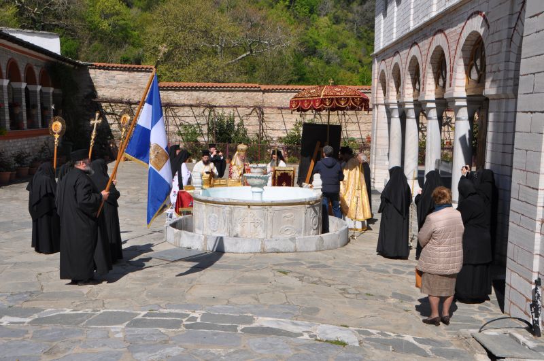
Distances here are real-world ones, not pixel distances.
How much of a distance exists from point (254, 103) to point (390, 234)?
63.6 feet

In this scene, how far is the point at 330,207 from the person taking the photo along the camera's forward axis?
36.2 feet

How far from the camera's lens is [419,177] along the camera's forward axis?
1958 cm

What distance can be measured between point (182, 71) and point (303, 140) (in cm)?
2343

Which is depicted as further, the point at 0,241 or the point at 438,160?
the point at 438,160

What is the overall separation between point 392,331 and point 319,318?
744 millimetres

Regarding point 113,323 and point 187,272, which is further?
point 187,272

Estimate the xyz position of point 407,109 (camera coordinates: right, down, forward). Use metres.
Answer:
(3.82, -2.01, 15.98)

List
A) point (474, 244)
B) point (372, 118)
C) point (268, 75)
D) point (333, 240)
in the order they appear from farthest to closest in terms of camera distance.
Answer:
point (268, 75) → point (372, 118) → point (333, 240) → point (474, 244)

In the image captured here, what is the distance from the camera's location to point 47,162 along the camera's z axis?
30.0 feet

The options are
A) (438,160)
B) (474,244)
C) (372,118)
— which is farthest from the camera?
(372,118)

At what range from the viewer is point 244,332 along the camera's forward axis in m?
5.38

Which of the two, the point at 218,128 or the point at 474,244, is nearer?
the point at 474,244

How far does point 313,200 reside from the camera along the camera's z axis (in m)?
9.23

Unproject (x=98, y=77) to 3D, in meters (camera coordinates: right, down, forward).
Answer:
(-8.19, -4.89, 26.84)

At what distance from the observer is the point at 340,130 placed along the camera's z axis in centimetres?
1343

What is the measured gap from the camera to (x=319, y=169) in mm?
10469

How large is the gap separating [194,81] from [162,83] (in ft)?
26.0

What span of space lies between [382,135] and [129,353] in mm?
15602

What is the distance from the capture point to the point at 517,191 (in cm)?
608

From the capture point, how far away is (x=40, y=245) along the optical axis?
8.62m

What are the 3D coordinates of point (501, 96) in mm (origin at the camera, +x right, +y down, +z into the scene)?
(3524, -1295, 8711)

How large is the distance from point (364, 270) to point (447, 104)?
703cm
